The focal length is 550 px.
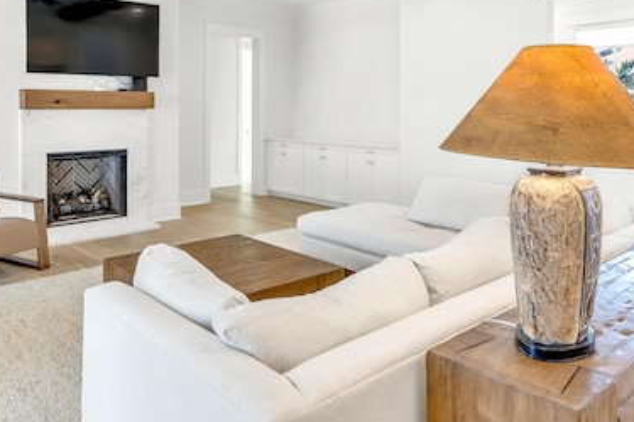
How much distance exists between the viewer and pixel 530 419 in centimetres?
118

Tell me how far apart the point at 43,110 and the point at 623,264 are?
4578 millimetres

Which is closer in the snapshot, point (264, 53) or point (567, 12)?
point (567, 12)

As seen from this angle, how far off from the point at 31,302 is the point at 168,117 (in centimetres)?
302

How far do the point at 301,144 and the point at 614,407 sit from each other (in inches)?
253

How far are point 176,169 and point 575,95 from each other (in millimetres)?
5366

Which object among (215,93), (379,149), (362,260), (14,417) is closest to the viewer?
(14,417)

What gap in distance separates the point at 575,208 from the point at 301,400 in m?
0.68

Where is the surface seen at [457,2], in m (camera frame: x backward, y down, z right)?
(-5.38, -2.02, 1.33)

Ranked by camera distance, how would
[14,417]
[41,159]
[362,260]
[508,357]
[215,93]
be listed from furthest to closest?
[215,93] → [41,159] → [362,260] → [14,417] → [508,357]

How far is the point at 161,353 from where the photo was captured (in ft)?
4.20

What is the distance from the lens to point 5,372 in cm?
246

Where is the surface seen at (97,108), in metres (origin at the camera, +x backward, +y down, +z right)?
(-5.11, -0.99, -2.14)

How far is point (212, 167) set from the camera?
8.85 meters

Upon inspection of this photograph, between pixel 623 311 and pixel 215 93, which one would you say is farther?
pixel 215 93

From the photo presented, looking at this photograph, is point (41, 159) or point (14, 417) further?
point (41, 159)

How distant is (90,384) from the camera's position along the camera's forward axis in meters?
1.62

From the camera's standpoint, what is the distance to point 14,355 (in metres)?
2.63

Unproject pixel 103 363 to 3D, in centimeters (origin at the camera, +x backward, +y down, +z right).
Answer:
(-153, 43, -60)

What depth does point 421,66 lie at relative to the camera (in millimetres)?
5709

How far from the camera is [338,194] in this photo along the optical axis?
711cm

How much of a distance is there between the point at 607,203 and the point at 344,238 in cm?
153

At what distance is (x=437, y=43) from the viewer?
219 inches
